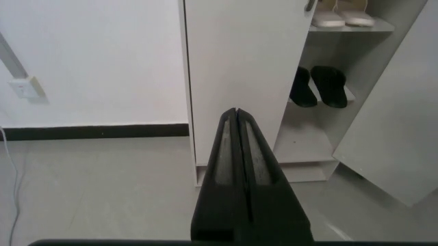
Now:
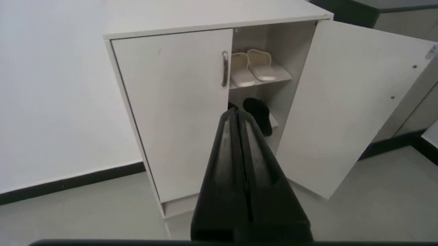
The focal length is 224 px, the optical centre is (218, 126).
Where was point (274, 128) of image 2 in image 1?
[349, 101]
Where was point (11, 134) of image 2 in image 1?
[67, 64]
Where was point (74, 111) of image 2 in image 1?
[128, 47]
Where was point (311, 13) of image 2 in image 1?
out of view
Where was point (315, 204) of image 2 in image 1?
[383, 212]
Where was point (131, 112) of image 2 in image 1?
[190, 18]
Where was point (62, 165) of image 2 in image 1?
[107, 110]
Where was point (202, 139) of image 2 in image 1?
[265, 86]
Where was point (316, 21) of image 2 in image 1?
out of view
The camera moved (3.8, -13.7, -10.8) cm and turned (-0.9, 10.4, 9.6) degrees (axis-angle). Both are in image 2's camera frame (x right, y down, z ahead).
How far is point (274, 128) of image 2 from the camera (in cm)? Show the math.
Same point in image 1: (349, 101)
Lens distortion: small
Without the rotation = (349, 101) rotated by (0.9, -10.4, -9.6) degrees = (294, 83)
Shift in y = 83 - 128 = -45 px
Pixels from centre = 83 - 126 = -43 px
Depth = (focal length * move down - pixels from centre * move ahead) / shift = (224 * (-13.7) - (-43) * (-10.8)) / (-45) = (-3068.8 - 464.4) / (-45) = -3533.2 / (-45) = 78.5 cm
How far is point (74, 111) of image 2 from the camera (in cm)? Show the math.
Same point in image 1: (128, 47)
Lens distortion: small
Without the rotation = (128, 47) rotated by (0.9, -10.4, -9.6) degrees = (62, 56)
Shift in y = 56 - 111 = -55 px
Pixels from centre = 56 - 126 = -70 px
Depth = (focal length * move down - pixels from centre * move ahead) / shift = (224 * (-13.7) - (-70) * (-10.8)) / (-55) = (-3068.8 - 756) / (-55) = -3824.8 / (-55) = 69.5 cm
